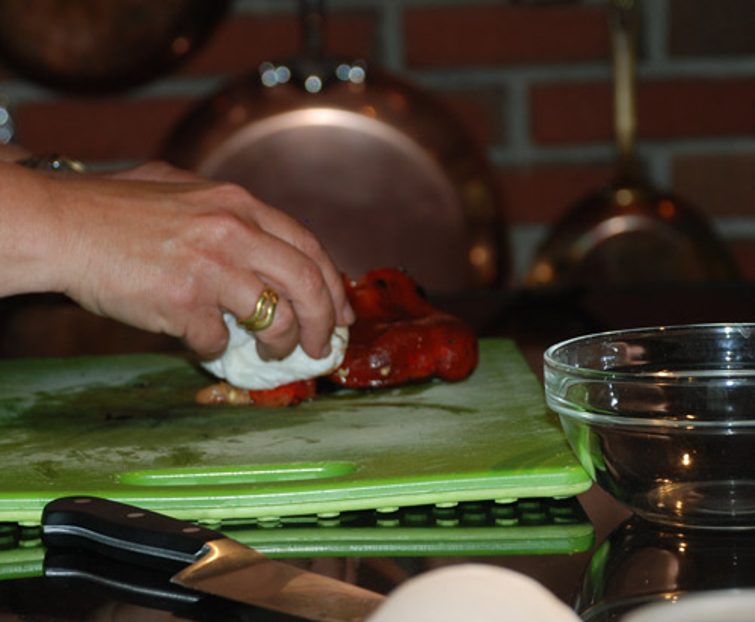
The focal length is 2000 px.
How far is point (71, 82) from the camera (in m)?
2.046
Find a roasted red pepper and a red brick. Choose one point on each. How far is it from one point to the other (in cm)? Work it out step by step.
Roasted red pepper: at (378, 344), depth ≈ 123.7 cm
Red brick: at (505, 35), depth ≈ 208.4 cm
Difference across the image ≈ 33.6 cm
Depth difference = 208.4 − 123.7 = 84.7 cm
Distance = √(difference across the image² + depth difference²) = √(33.6² + 84.7²) = 91.1 cm
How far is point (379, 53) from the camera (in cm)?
208.6
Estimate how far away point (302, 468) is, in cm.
105.5
